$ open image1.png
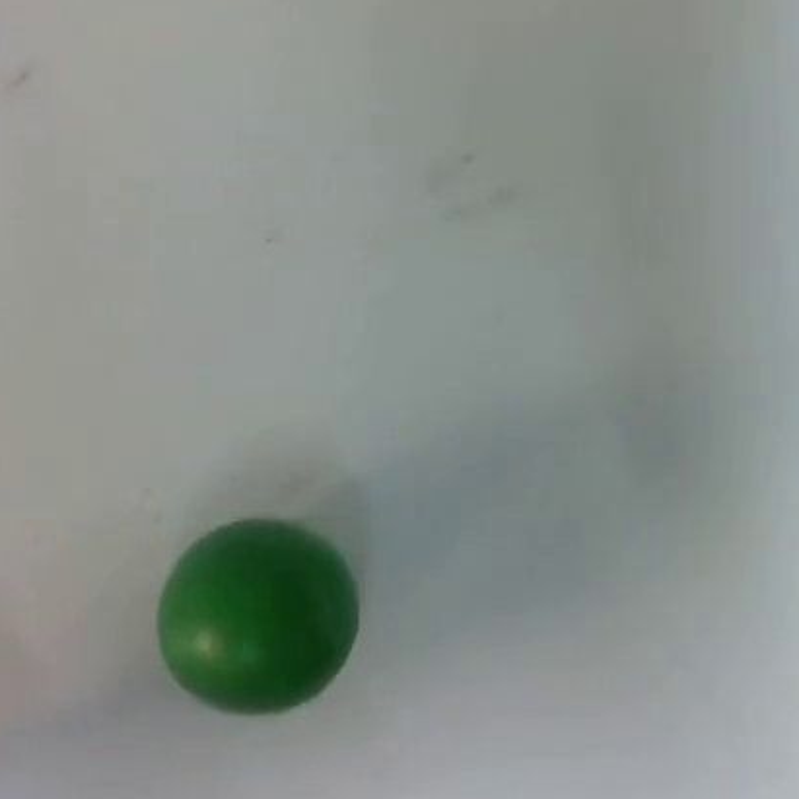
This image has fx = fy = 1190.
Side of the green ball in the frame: left.
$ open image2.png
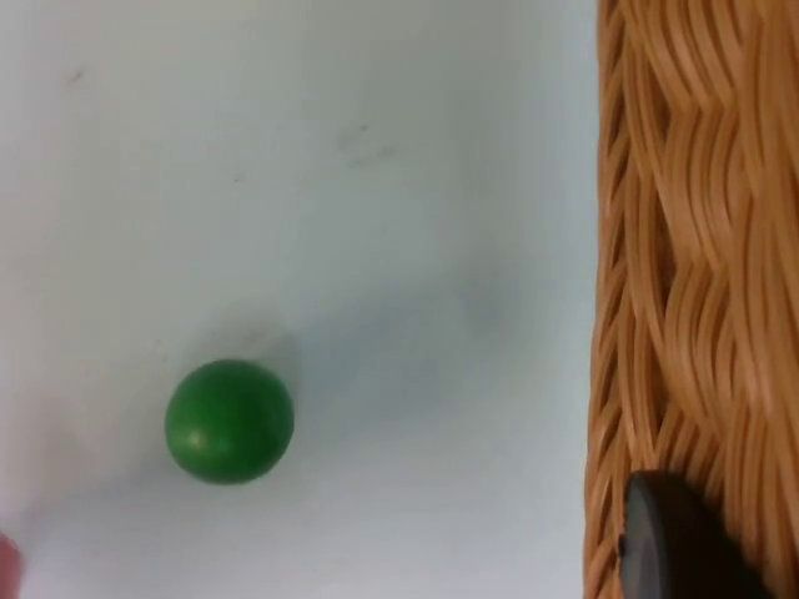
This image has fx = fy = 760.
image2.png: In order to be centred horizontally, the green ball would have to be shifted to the right.
